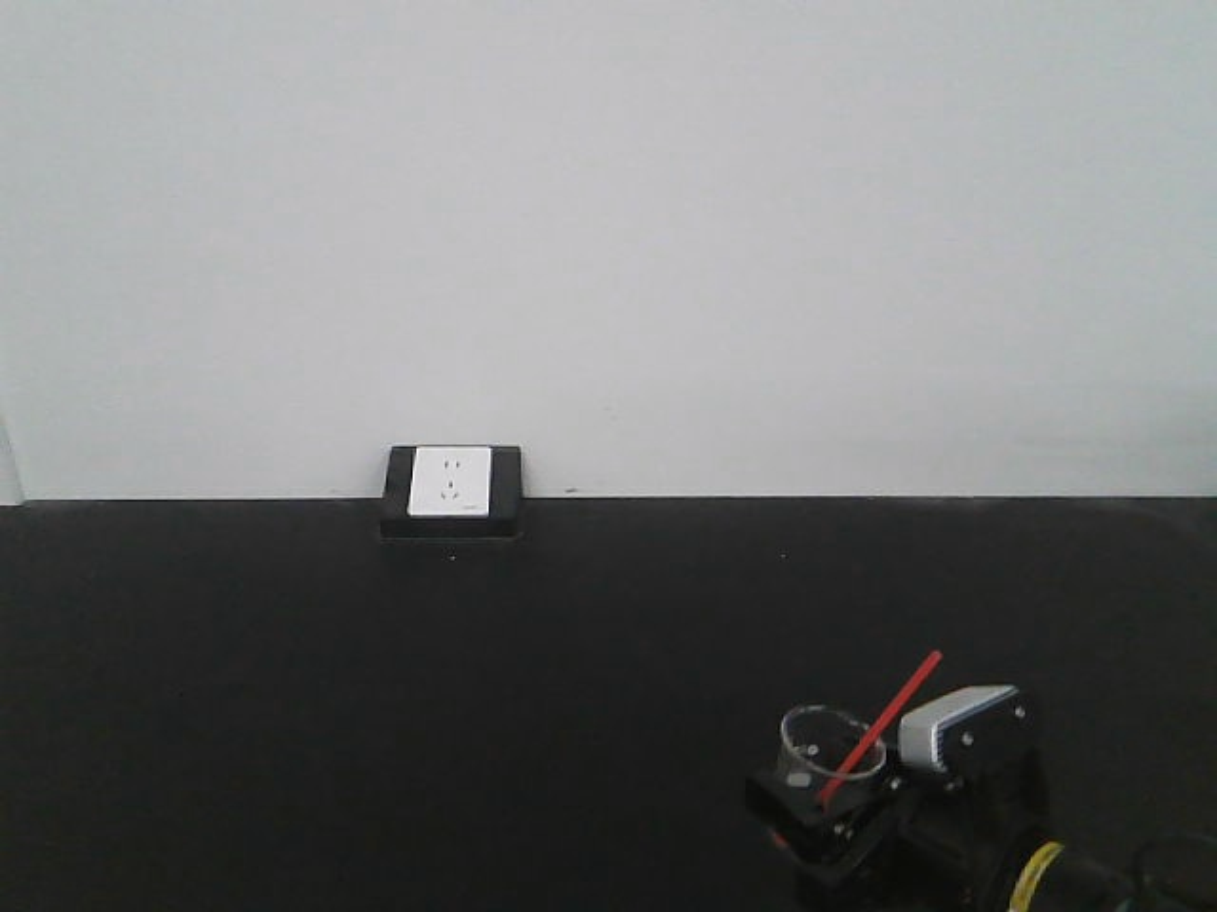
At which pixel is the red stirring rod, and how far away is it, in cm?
(888, 715), 55.6 cm
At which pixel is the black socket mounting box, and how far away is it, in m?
(506, 519), 1.017 m
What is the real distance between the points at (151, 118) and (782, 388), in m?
0.703
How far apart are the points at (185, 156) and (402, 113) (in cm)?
22.5
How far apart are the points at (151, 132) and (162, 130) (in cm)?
1.1
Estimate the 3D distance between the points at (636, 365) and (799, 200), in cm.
24.3
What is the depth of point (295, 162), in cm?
94.2
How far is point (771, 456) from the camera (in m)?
1.079
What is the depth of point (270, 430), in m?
1.061
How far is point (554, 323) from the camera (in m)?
1.012
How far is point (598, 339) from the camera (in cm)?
102.0
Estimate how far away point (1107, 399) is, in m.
1.061
